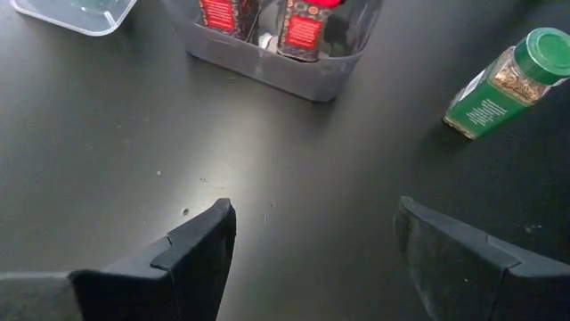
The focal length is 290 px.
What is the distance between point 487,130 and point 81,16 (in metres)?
0.42

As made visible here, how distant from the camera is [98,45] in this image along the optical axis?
1.014 feet

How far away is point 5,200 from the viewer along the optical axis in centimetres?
25.0

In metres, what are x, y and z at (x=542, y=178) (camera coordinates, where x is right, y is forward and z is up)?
(0.273, 0.305, -0.017)

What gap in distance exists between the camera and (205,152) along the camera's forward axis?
11.05 inches

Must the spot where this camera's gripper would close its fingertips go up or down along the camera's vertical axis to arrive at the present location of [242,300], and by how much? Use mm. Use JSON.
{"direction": "down", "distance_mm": 97}

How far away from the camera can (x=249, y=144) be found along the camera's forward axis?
28.8cm

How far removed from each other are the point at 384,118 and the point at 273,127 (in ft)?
0.40

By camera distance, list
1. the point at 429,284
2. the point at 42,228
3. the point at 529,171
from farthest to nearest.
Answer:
the point at 529,171 > the point at 42,228 > the point at 429,284

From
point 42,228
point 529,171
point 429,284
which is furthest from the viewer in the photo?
point 529,171

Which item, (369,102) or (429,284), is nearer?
(429,284)

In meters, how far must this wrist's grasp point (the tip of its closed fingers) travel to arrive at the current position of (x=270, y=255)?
0.16

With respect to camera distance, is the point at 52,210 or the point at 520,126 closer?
the point at 52,210

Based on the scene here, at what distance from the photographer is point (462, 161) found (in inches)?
11.93

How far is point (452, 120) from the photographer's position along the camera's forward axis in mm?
308

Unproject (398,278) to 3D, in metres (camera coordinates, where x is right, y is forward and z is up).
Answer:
(0.100, 0.259, -0.104)

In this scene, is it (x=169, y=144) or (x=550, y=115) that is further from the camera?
(x=550, y=115)

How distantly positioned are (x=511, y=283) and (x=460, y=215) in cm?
26.2

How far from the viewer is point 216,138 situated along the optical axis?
0.940 ft

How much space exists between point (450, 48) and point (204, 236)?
390 millimetres

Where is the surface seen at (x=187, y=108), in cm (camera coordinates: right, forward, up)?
(-10.3, 29.5, 5.6)

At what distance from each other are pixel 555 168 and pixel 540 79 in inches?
5.58

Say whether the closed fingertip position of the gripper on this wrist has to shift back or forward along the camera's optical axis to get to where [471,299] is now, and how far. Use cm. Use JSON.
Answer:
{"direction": "back", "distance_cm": 4.3}

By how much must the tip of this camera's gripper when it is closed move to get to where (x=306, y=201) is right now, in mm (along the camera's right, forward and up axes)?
(8, 165, -18)

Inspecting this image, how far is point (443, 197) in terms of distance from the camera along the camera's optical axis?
288 mm

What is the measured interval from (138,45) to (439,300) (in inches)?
13.92

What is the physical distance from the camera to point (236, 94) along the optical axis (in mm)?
305
